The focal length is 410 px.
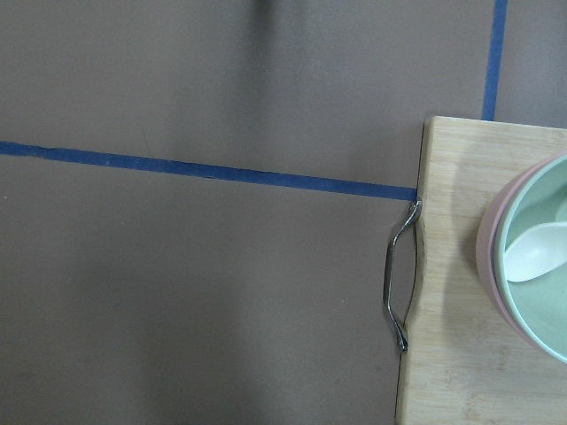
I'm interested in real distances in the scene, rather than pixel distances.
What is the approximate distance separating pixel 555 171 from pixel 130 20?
312mm

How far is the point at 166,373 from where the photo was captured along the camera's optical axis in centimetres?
31.5

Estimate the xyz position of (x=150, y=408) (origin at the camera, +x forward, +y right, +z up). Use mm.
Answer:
(315, -103, -152)

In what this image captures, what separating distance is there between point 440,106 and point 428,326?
6.66 inches

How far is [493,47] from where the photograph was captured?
0.321 metres

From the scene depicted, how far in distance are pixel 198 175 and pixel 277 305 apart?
117 mm

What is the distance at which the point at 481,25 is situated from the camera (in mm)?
320

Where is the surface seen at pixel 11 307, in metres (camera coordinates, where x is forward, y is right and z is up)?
(0.310, -0.207, -0.073)

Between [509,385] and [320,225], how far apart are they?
18.8cm

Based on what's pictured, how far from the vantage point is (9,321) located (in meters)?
0.310

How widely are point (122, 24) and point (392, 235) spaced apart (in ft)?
0.860

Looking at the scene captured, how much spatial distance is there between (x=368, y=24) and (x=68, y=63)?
23.0 cm

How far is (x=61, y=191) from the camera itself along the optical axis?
310 mm

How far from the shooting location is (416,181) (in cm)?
31.9

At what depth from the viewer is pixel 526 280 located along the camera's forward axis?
0.285 meters

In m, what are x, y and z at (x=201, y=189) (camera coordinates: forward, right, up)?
(0.314, -0.064, 0.017)

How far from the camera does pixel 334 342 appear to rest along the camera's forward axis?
1.048 feet

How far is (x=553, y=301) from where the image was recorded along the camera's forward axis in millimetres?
286
